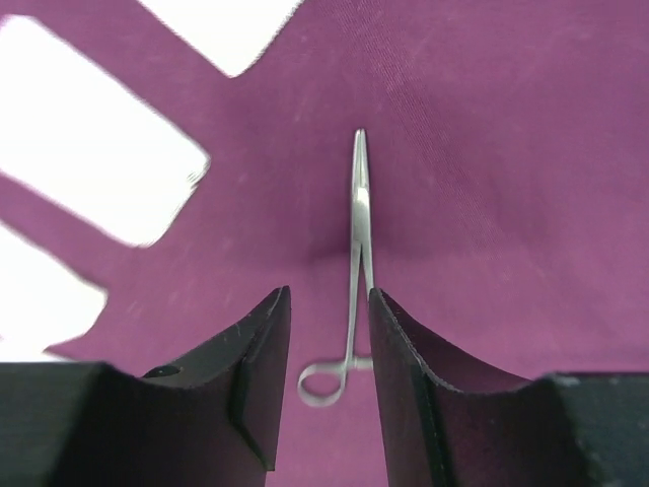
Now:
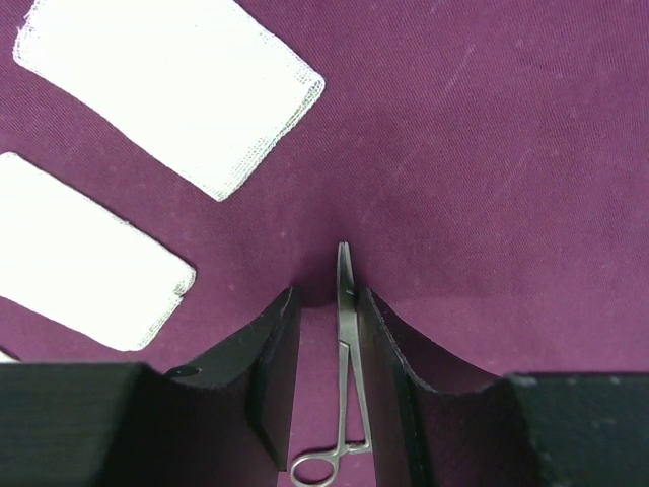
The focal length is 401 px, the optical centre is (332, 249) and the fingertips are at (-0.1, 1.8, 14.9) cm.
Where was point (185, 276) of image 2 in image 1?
[199, 164]
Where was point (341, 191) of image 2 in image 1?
[357, 71]
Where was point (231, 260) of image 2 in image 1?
[244, 147]
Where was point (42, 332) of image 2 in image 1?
[52, 222]
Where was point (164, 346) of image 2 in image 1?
[176, 241]
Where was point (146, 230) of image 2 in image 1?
[161, 109]
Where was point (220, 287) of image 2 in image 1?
[232, 178]
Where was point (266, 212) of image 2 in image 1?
[280, 93]
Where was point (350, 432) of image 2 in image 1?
[358, 344]
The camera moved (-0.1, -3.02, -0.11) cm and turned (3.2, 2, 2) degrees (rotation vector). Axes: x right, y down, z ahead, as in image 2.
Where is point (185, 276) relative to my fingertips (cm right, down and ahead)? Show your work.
Same point in image 1: (199, 164)
Lens distortion: small
With the camera's turn undone = (199, 164) rotated by (-3.2, -2, -2) degrees = (182, 191)
Shift in y = 191 − 276 = -85 px
Pixels from centre = 191 − 249 = -58 px
Depth = (focal length × move down − pixels from centre × move ahead) / shift = (401 × (-3.02) − (-58) × (-0.11)) / (-85) = (-1211.02 − 6.38) / (-85) = -1217.4 / (-85) = 14.3 cm
Right of the camera = (x − centre x) × depth / focal length = (185 − 332) × 14.3 / 401 = -5.2 cm
Down from the camera = (y − centre y) × depth / focal length = (276 − 249) × 14.3 / 401 = 1.0 cm
Offset = (right, down, depth) − fingertips = (-5.2, 1.0, 14.3) − (-0.1, 1.8, 14.9) = (-5.1, -0.8, -0.6) cm
Between the fingers? no
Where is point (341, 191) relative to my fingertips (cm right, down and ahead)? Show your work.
Same point in image 1: (357, 71)
Lens distortion: small
With the camera's turn undone = (357, 71) rotated by (-3.2, -2, -2) degrees = (337, 97)
Shift in y = 97 − 191 = -94 px
Pixels from centre = 97 − 249 = -152 px
Depth = (focal length × move down − pixels from centre × move ahead) / shift = (401 × (-3.02) − (-152) × (-0.11)) / (-94) = (-1211.02 − 16.72) / (-94) = -1227.74 / (-94) = 13.1 cm
Right of the camera = (x − centre x) × depth / focal length = (341 − 332) × 13.1 / 401 = 0.3 cm
Down from the camera = (y − centre y) × depth / focal length = (191 − 249) × 13.1 / 401 = -1.9 cm
Offset = (right, down, depth) − fingertips = (0.3, -1.9, 13.1) − (-0.1, 1.8, 14.9) = (0.4, -3.7, -1.8) cm
Between the fingers? no
